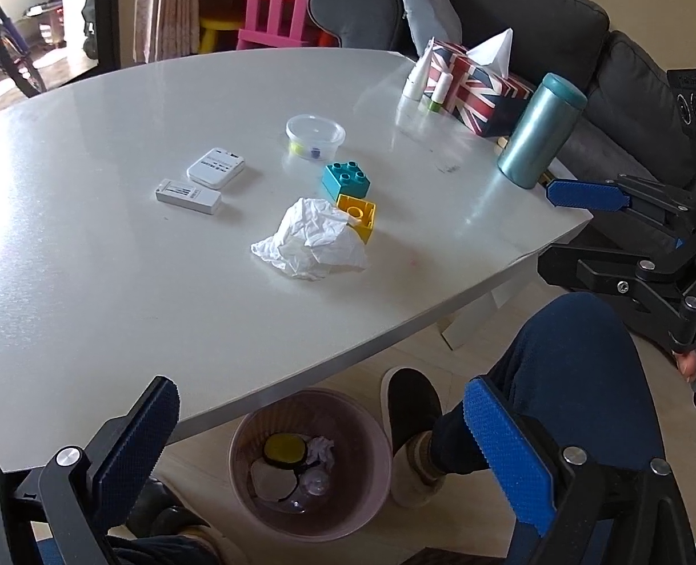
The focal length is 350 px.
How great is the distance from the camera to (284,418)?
541mm

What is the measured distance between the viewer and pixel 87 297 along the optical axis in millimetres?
198

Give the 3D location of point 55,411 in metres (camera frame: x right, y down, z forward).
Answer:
(-0.178, 0.080, 0.149)

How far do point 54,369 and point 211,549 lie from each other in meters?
0.380

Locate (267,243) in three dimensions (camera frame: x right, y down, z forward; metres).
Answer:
(-0.060, -0.029, 0.256)

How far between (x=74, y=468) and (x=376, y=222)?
0.938ft

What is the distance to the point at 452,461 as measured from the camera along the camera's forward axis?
1.379 feet

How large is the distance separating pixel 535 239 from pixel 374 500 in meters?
0.378

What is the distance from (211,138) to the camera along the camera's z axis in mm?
327

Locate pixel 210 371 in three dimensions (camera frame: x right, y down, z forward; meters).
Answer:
(-0.084, 0.054, 0.198)

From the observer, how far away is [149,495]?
0.419m

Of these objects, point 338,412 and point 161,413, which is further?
point 338,412

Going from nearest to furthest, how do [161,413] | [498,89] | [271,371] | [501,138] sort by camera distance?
[161,413] < [271,371] < [498,89] < [501,138]

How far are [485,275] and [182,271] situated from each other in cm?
25.7

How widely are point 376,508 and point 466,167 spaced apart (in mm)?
442

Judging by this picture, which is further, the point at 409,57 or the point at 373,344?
the point at 409,57

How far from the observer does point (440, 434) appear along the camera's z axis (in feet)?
1.511

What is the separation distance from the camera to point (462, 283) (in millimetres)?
293

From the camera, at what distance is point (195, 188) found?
0.878ft

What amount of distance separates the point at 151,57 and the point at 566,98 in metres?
1.430

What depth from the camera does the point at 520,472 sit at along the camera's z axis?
0.073 metres

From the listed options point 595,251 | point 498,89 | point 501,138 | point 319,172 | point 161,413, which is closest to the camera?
point 161,413

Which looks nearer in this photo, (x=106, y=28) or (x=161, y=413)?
(x=161, y=413)
